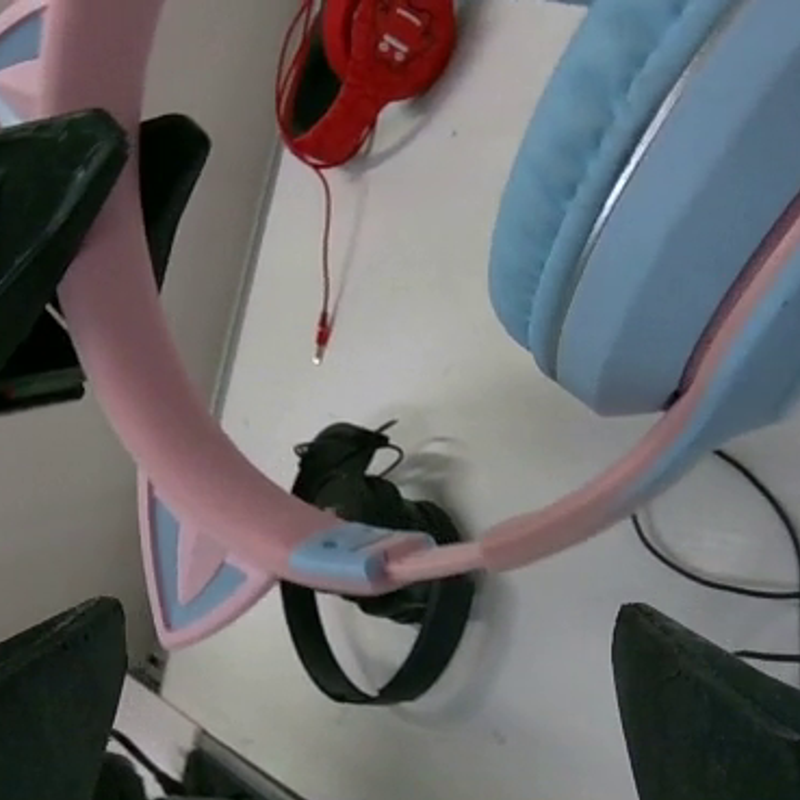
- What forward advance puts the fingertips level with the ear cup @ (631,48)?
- Approximately 1.3 in
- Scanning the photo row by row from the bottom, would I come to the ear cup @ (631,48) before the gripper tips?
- No
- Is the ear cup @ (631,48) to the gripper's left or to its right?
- Right
